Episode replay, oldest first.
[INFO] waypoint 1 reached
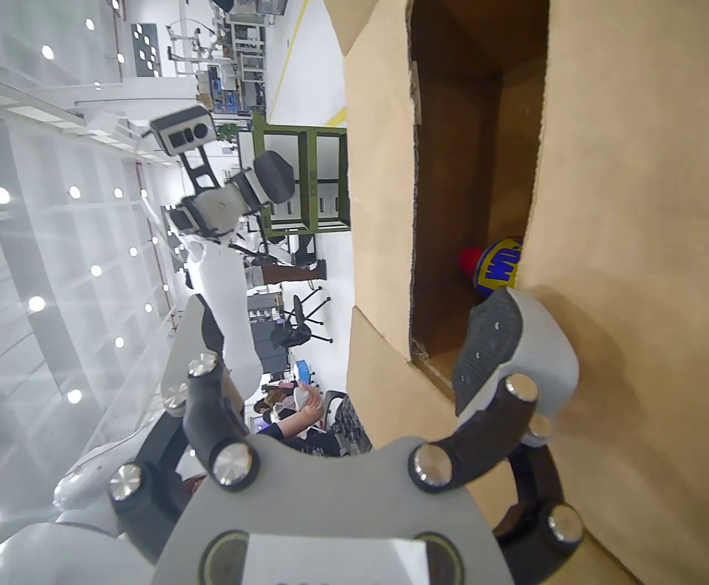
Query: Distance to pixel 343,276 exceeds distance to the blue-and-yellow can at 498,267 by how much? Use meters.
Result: 2.59 meters
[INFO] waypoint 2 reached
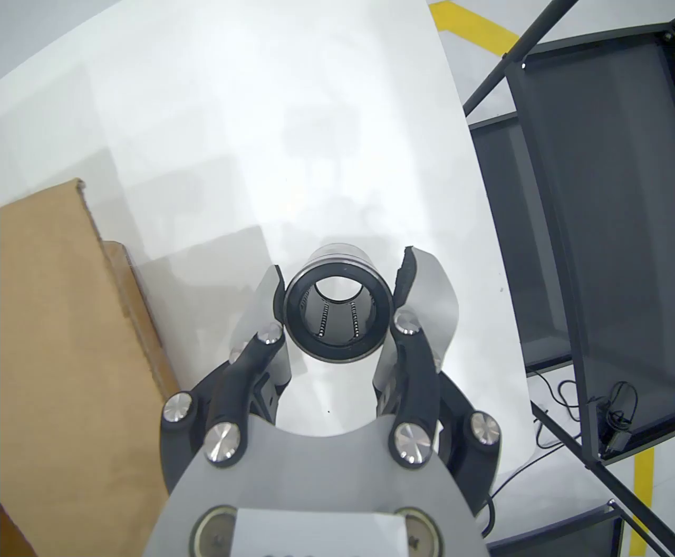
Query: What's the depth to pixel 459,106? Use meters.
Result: 0.21 meters
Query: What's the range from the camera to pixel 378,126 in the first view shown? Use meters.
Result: 0.18 meters
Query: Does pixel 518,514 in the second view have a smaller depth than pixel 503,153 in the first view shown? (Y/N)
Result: N
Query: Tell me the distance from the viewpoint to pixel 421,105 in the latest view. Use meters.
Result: 0.22 meters
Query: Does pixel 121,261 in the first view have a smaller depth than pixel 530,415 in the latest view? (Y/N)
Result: N
